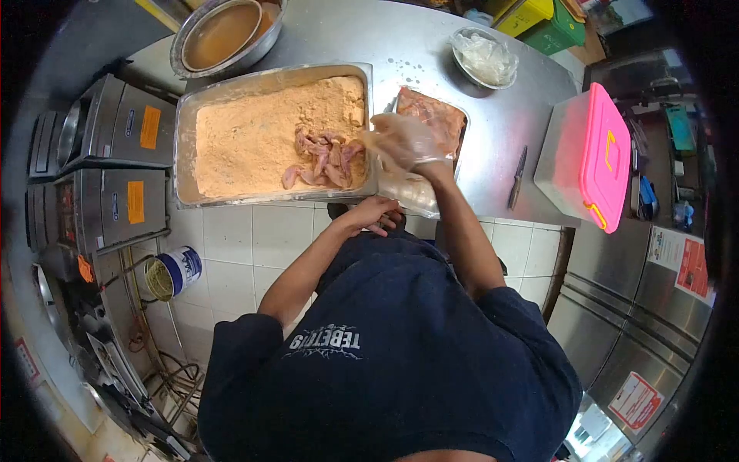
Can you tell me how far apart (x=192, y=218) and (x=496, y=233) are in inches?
83.29

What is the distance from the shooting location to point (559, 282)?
1376mm

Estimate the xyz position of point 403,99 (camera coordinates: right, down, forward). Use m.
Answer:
(0.103, -0.325, 0.506)

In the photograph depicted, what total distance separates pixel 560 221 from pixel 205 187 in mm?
1172

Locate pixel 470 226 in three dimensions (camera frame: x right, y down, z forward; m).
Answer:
(0.166, -0.010, 0.334)

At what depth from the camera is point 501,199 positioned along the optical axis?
628mm

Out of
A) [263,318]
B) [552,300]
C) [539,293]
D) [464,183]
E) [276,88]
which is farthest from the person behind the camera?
[539,293]

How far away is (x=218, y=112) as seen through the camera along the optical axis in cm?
52.9

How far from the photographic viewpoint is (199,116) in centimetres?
50.6

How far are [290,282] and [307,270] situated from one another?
37 mm

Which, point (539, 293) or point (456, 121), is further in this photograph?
point (539, 293)

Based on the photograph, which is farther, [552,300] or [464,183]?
[552,300]

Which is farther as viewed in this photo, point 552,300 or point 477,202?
point 552,300

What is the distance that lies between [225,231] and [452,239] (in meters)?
1.460

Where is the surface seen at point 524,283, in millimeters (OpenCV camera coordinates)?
(1296, 398, 1526)

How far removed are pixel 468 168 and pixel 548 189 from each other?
295mm

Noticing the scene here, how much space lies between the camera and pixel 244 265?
1408 millimetres

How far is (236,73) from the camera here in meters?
0.532

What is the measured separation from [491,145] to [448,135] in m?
0.190

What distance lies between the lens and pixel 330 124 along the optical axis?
0.533m

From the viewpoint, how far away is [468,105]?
57.5 centimetres

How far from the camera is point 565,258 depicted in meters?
1.359

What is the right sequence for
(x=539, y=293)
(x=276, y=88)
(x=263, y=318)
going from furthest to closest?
(x=539, y=293) → (x=276, y=88) → (x=263, y=318)
